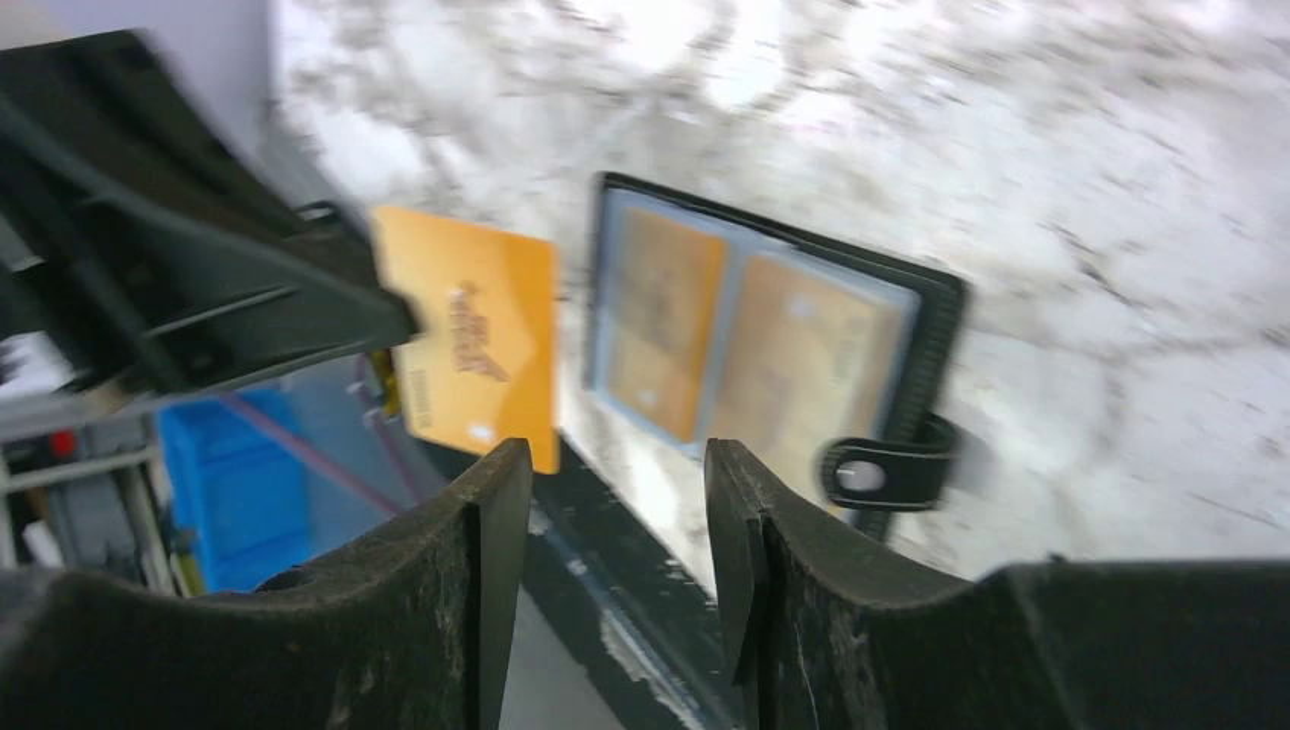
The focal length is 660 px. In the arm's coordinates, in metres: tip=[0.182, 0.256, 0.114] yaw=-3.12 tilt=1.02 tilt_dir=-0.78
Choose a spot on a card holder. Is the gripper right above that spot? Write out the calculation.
Card holder: pixel (772, 333)
Going straight down, the gripper lands at: (840, 383)
Gap right in the image: about -0.028 m
Gap up in the image: about 0.014 m
Image right, in the arm's axes = (cos(yaw), sin(yaw)) = (cos(-3.12), sin(-3.12)) = (-1.000, -0.022)
Image up, in the arm's axes = (-sin(yaw), cos(yaw)) = (0.022, -1.000)
Move = gap right * image right + gap up * image up = -0.028 * (-1.000, -0.022) + 0.014 * (0.022, -1.000) = (0.028, -0.013) m
Goal = tip + move = (0.182, 0.256) + (0.028, -0.013) = (0.210, 0.243) m
Distance to move = sqrt(0.028^2 + (-0.013)^2) = 0.031 m
Lined up (within 0.02 m)? 0.031 >= 0.02, so no
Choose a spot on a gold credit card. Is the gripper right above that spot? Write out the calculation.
Gold credit card: pixel (665, 277)
Going straight down, the gripper lands at: (840, 383)
Gap right in the image: about -0.077 m
Gap up in the image: about 0.030 m
Image right, in the arm's axes = (cos(yaw), sin(yaw)) = (cos(-3.12), sin(-3.12)) = (-1.000, -0.022)
Image up, in the arm's axes = (-sin(yaw), cos(yaw)) = (0.022, -1.000)
Move = gap right * image right + gap up * image up = -0.077 * (-1.000, -0.022) + 0.030 * (0.022, -1.000) = (0.078, -0.028) m
Goal = tip + move = (0.182, 0.256) + (0.078, -0.028) = (0.260, 0.228) m
Distance to move = sqrt(0.078^2 + (-0.028)^2) = 0.083 m
Lined up (within 0.02 m)? 0.083 >= 0.02, so no
